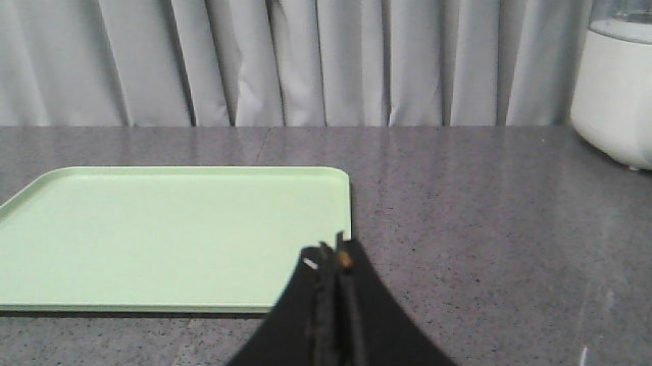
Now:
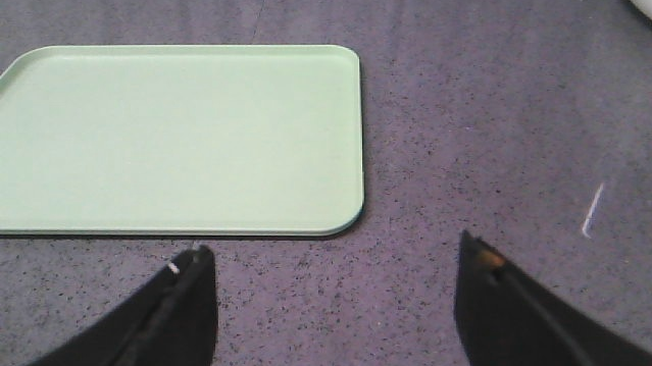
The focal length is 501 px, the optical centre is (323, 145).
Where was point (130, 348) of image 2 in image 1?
on the gripper
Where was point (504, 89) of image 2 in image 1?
[479, 203]
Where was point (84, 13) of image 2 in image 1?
[105, 146]
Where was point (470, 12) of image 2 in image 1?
[447, 148]
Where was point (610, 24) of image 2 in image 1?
[570, 158]
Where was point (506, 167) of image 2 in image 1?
[484, 262]
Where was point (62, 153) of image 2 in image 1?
[73, 248]
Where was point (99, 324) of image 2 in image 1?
on the gripper
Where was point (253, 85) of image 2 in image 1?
[253, 196]
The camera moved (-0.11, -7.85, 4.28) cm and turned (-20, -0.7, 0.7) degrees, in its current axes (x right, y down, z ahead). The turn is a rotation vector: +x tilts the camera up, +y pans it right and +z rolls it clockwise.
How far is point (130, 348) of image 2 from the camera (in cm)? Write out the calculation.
Same point in image 1: it moves with the camera, so can't triangulate
Estimated depth ≈ 7.5 cm
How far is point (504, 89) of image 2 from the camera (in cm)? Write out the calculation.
Same point in image 1: (479, 203)
Lens distortion: small
With the camera's turn undone = (479, 203) rotated by (20, 0.7, -0.7) degrees = (489, 24)
Shift in y = 24 − 89 = -65 px
Pixels from centre = 24 − 145 = -121 px
Depth = (focal length × move down − pixels from centre × move ahead) ÷ shift = (501 × (-7.85) − (-121) × 4.28) ÷ (-65) = (-3932.85 − (-517.88)) ÷ (-65) = -3414.97 ÷ (-65) = 52.5 cm
